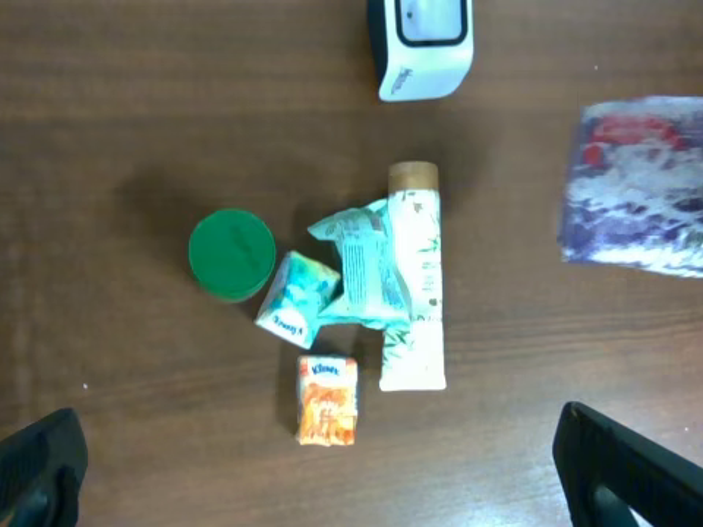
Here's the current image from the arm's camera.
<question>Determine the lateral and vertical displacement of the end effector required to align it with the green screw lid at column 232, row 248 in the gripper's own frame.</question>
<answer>left: 7 centimeters, down: 8 centimeters</answer>
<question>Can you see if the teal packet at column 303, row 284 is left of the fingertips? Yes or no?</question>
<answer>yes</answer>
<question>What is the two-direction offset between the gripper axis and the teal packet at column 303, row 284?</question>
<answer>left: 2 centimeters, down: 13 centimeters</answer>
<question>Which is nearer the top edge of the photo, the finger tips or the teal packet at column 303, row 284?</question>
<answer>the teal packet at column 303, row 284</answer>
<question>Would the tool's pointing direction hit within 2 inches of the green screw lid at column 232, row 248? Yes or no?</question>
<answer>no</answer>
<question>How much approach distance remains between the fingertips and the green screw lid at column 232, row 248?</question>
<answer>26 centimeters</answer>
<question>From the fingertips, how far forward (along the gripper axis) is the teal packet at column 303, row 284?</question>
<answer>30 centimeters</answer>
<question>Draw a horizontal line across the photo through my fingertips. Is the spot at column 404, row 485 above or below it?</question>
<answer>below</answer>
